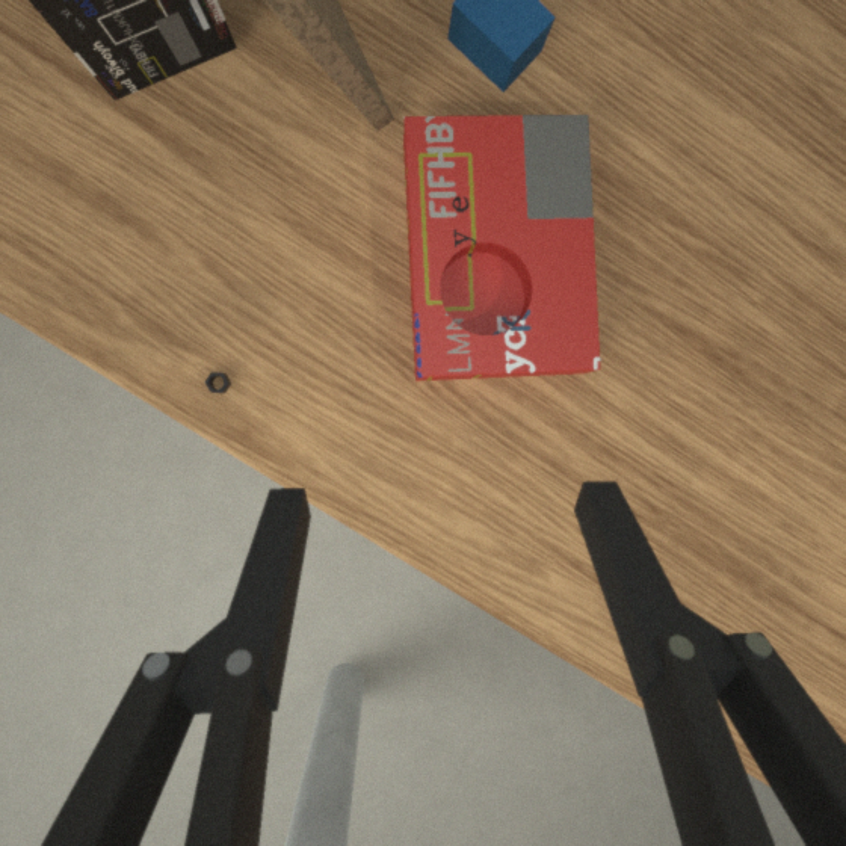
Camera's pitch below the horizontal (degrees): 86 deg
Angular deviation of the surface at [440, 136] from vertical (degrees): 90 deg
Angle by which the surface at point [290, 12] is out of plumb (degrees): 0 deg
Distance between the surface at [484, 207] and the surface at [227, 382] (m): 0.15 m
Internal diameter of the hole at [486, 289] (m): 0.04 m
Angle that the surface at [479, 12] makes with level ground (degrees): 0 deg
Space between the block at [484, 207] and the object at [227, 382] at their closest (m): 0.09 m
